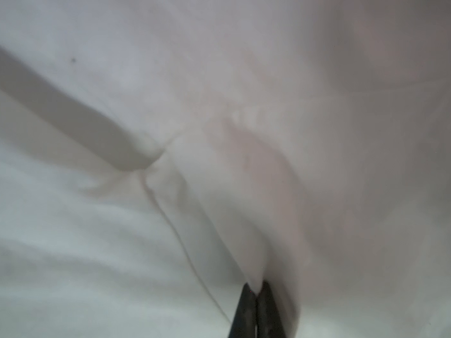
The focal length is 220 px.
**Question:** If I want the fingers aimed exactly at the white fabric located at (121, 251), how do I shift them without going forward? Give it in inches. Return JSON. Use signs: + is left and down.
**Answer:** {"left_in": 2.0, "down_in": -0.9}

